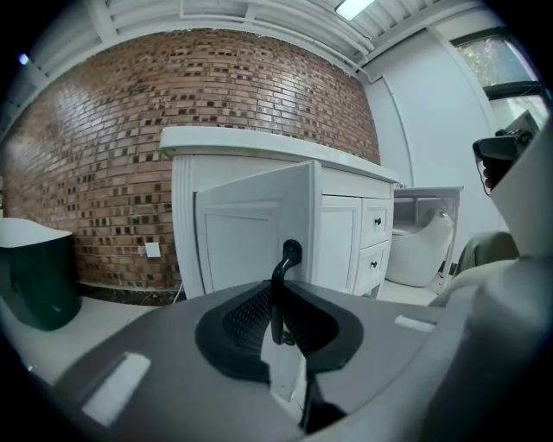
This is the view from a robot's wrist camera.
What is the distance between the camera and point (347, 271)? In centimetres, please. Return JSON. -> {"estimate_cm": 48.3}
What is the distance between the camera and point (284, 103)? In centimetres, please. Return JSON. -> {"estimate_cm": 79.8}
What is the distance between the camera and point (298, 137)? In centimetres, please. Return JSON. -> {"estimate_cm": 86.3}
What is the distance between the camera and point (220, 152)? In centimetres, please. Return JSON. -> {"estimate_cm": 27.1}
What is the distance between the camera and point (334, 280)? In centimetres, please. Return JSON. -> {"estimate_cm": 46.1}
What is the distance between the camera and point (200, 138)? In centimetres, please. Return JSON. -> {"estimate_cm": 23.0}
